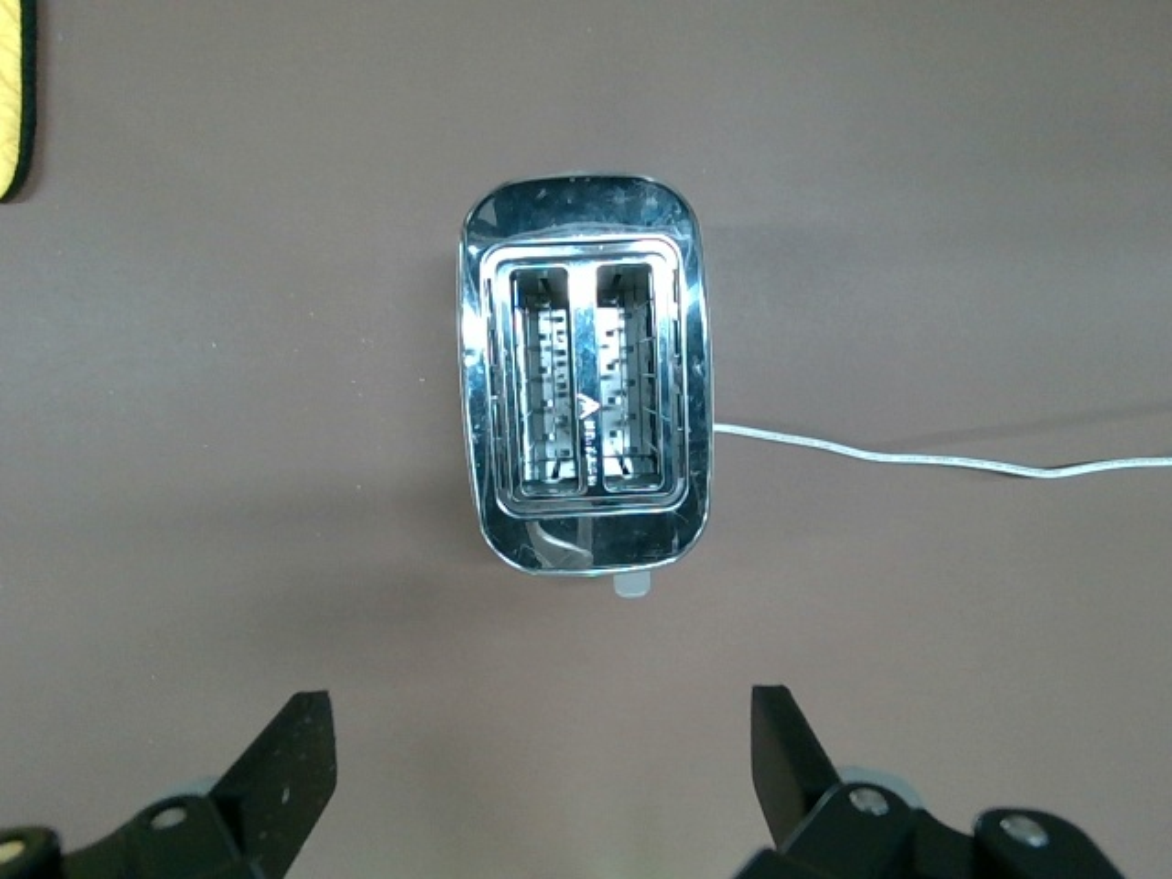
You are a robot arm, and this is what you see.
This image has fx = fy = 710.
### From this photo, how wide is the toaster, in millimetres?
152

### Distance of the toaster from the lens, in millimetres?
433

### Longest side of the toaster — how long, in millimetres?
244

